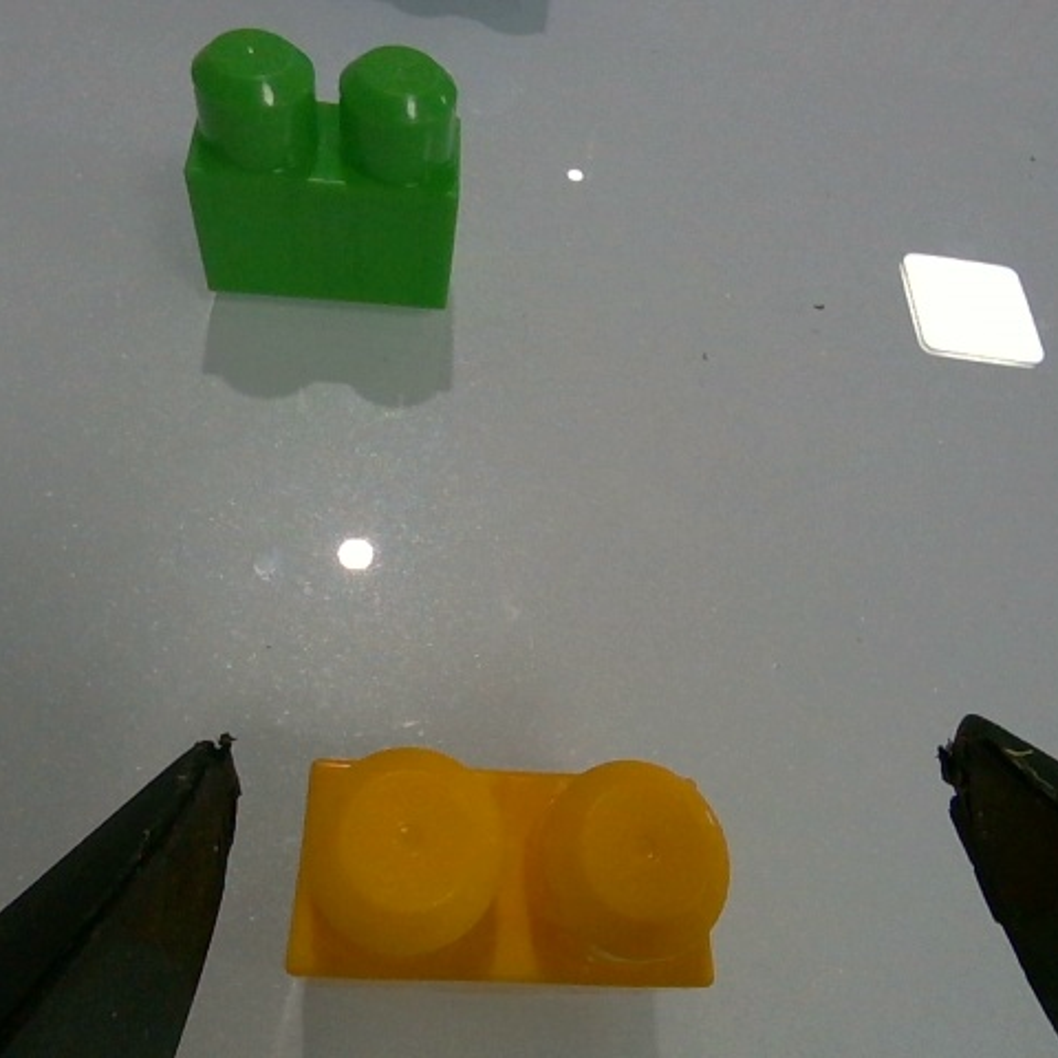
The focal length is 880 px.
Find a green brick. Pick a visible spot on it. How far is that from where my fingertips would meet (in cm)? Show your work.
Where the fingertips would meet: pixel (566, 727), depth ≈ 10.2 cm
Green brick: pixel (320, 199), depth ≈ 20.6 cm
Ahead = object depth - fingertip depth = 20.6 - 10.2 = 10.4 cm
Right of the fingertips ≈ -4.9 cm
Down from the fingertips ≈ -10.2 cm
Distance = √(ahead² + right² + down²) = √(10.4² + (-4.9)² + (-10.2)²) = 15.4 cm
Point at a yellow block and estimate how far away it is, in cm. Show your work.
Position in the image: (441, 871)
Edge pixels: (302, 859), (727, 879)
Apparent span = √((727 - 302)² + (879 - 859)²) = 425 px
Physical span ≈ 5.7 cm
Depth = focal length × physical span / apparent span = 880 × 5.7 / 425 = 11.8 cm
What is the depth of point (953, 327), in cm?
27.0
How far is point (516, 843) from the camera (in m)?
0.127
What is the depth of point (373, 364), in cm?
23.0
